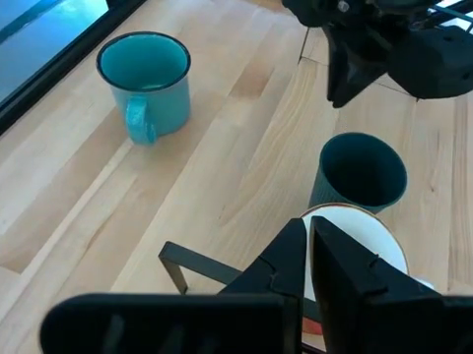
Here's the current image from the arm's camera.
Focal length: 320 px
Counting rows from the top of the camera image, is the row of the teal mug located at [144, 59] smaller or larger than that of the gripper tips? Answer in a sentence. The row number is smaller for the teal mug located at [144, 59].
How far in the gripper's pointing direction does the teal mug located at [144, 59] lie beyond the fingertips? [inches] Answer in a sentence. Projected onto the approach axis, the distance from the fingertips to the teal mug located at [144, 59] comes to 15.2 inches.
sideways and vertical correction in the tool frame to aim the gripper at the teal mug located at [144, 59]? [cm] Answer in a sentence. Aligning the claw with the teal mug located at [144, 59] in the gripper frame takes 19.2 centimeters left and 6.4 centimeters up.
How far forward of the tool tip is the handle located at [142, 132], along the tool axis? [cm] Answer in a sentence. The fingertips would come level with the handle located at [142, 132] after a forward move of 29.2 centimeters.
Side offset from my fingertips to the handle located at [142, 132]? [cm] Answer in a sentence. The side-to-side move that centers the gripper on the handle located at [142, 132] is 17.0 centimeters left.
